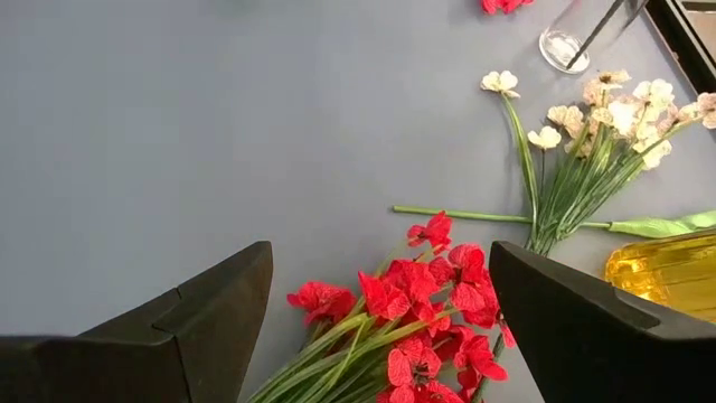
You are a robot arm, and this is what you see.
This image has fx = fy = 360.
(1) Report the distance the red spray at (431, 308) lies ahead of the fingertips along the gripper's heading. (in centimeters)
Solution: 5.3
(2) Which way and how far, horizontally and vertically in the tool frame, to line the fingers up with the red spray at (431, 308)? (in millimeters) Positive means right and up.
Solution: 27, -59
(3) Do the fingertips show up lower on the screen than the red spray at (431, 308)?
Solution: no
